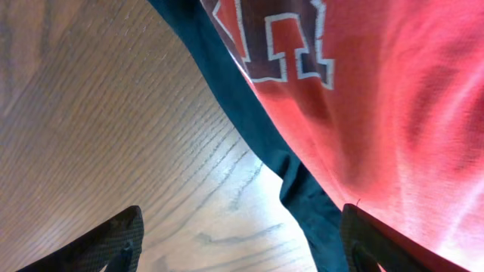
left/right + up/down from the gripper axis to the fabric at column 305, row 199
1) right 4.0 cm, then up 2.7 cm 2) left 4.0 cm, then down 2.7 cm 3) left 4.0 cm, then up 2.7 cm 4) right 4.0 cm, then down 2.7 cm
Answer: 4)
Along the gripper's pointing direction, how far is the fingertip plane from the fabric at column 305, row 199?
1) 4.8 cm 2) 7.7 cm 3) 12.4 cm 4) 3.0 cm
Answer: 1)
